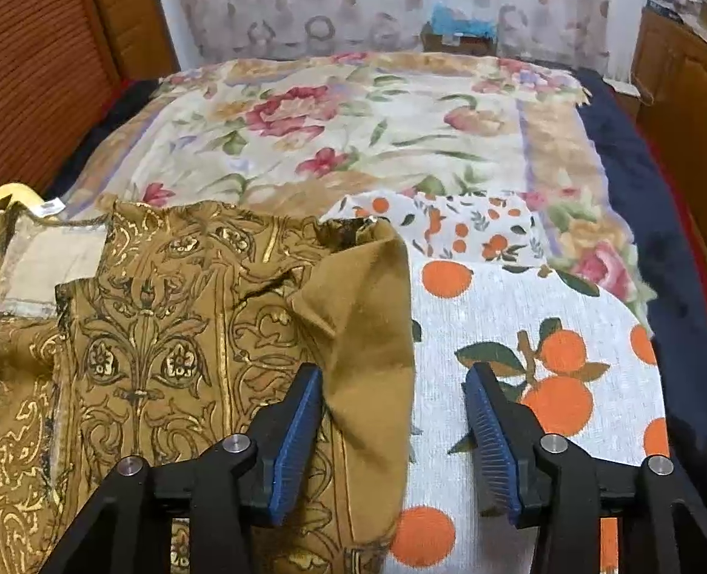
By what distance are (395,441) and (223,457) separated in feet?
0.178

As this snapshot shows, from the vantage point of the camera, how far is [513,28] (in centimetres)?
129.2

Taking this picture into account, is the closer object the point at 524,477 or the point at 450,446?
the point at 524,477

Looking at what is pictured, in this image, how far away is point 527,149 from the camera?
645 mm

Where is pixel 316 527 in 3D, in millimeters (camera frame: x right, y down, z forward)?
(-13, 71, 94)

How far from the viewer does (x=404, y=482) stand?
103mm

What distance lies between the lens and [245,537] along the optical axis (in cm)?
5.5

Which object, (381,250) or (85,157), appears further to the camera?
(85,157)

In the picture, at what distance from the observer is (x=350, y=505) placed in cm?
9.8

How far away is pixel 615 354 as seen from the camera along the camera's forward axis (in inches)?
4.62

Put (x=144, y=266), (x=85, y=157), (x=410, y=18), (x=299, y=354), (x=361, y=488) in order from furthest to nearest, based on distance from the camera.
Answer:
(x=410, y=18) > (x=85, y=157) > (x=144, y=266) > (x=299, y=354) > (x=361, y=488)

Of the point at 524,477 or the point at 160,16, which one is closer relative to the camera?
the point at 524,477

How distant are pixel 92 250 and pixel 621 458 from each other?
0.294 meters

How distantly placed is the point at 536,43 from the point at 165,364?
1.881m

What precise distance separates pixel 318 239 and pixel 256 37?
2.004 meters

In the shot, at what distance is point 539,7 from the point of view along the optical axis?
1168 millimetres

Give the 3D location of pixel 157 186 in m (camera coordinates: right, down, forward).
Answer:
(-0.435, -0.214, 0.724)

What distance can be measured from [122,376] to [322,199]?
0.489 m

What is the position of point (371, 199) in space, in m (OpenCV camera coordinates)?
(0.022, -0.114, 0.480)

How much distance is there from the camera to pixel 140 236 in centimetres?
19.2

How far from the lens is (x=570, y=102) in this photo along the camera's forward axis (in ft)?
2.484

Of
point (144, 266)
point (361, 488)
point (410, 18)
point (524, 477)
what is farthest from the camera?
point (410, 18)
